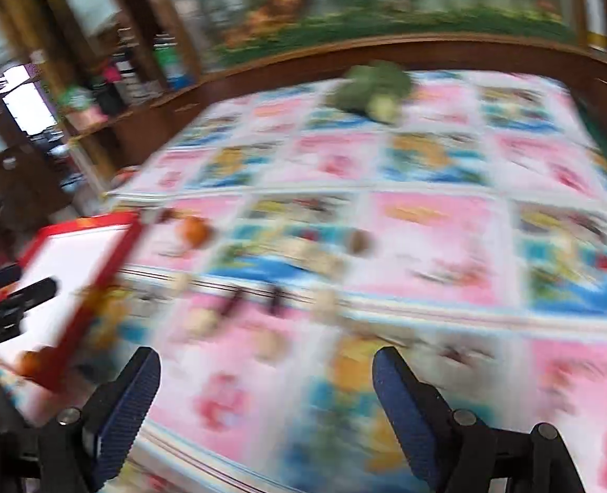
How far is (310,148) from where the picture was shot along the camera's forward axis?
44.9 cm

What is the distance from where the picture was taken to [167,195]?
0.477 metres

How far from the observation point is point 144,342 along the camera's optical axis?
268mm

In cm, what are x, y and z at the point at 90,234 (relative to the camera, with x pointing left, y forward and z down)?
(33.7, 43.6, -2.4)

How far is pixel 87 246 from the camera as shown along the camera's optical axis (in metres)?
0.414

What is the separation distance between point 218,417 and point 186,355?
2.66 inches

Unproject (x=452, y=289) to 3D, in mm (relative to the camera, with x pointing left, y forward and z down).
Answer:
(-116, 231, 31)

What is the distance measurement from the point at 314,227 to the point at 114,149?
7.409 feet

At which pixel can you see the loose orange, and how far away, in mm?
(195, 231), 332 mm

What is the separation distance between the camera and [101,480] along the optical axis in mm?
52

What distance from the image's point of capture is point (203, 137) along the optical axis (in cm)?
61.0

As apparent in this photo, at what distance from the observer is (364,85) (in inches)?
17.66

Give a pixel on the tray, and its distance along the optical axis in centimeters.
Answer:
(121, 258), 35.3 centimeters

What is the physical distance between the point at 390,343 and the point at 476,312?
7.0 centimetres

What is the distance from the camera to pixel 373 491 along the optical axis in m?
0.143

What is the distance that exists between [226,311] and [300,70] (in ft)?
4.183

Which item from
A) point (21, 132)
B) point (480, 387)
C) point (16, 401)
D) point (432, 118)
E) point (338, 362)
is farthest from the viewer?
point (21, 132)

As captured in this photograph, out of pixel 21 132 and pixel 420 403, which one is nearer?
pixel 420 403

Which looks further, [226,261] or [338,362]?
[226,261]
